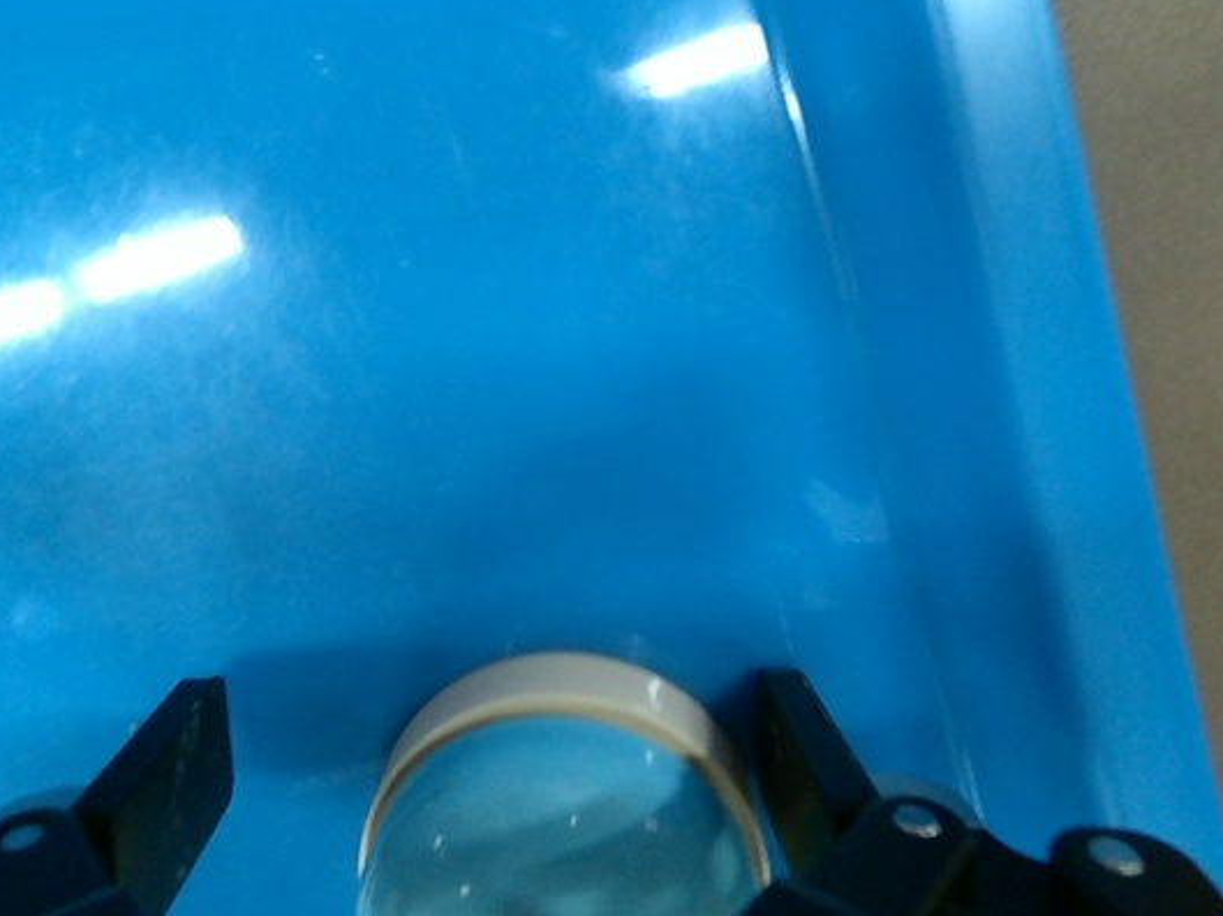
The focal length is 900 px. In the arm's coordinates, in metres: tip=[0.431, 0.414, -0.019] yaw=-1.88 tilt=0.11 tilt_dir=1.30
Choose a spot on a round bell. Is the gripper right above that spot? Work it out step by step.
Round bell: pixel (569, 803)
Spot straight below the gripper: (492, 690)
Error right in the image ≈ 0.018 m
Error up in the image ≈ 0.005 m, after correcting for the viewing angle (in raw pixels, the point is below the landing spot)
Image right, in the arm's axes = (cos(yaw), sin(yaw)) = (cos(-1.88), sin(-1.88)) = (-0.304, -0.953)
Image up, in the arm's axes = (-sin(yaw), cos(yaw)) = (0.953, -0.304)
Move = error right · image right + error up · image up = 0.018 · (-0.304, -0.953) + 0.005 · (0.953, -0.304) = (-0.001, -0.019) m
New position = tip + move = (0.431, 0.414) + (-0.001, -0.019) = (0.430, 0.395) m
Length of the move = √((-0.001)² + (-0.019)²) = 0.019 m
Lined up (within 0.02 m)? 0.019 < 0.02, so yes
